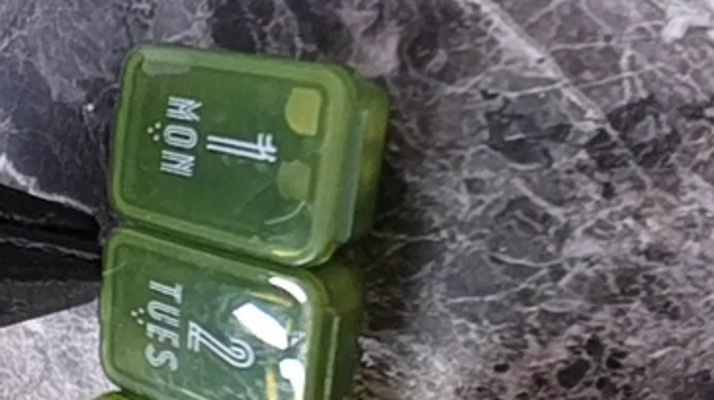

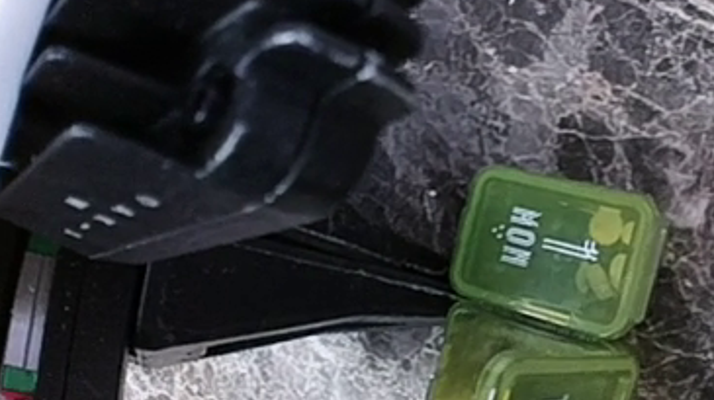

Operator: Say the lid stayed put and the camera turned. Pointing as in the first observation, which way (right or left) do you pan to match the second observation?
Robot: Left.
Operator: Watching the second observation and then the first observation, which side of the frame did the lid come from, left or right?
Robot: Right.
